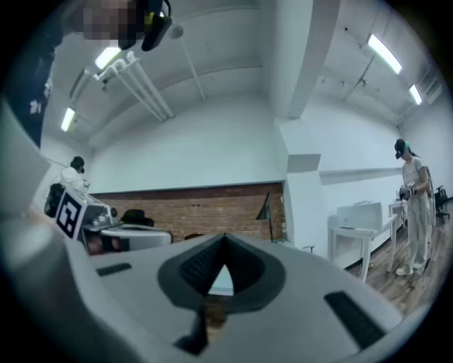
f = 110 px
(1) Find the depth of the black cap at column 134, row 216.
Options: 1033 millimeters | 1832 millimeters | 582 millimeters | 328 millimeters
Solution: 1033 millimeters
